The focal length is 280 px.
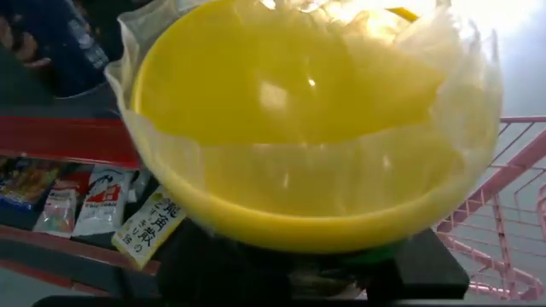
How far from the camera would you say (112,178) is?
2.315ft

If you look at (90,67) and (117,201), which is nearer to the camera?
(90,67)

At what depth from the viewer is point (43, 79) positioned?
22.1cm

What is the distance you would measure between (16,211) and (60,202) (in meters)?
0.17

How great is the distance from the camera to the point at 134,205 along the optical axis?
68.7cm

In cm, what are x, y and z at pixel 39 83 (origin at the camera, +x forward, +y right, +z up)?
(22.9, -19.1, 5.9)

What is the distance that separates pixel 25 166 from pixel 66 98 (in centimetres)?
86.3

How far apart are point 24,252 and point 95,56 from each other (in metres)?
1.41

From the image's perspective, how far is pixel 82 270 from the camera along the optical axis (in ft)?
3.51

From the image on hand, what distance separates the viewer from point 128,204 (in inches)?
26.99

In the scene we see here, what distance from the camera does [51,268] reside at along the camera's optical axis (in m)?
1.11

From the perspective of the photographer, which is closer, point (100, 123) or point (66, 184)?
point (100, 123)

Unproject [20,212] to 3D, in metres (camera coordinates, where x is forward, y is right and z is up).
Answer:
(0.763, -0.687, -0.158)

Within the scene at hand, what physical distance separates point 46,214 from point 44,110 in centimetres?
65.9

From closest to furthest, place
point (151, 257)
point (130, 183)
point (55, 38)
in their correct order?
point (55, 38)
point (151, 257)
point (130, 183)

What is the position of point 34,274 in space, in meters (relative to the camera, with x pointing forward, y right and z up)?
(1.156, -0.978, -0.492)

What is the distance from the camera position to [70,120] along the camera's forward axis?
0.22 meters

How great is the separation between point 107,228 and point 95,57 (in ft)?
1.80

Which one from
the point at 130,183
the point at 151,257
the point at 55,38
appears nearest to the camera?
the point at 55,38

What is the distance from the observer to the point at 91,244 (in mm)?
652

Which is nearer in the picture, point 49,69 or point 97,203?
point 49,69

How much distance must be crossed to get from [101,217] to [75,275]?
2.014 feet

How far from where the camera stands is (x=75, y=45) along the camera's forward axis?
209mm
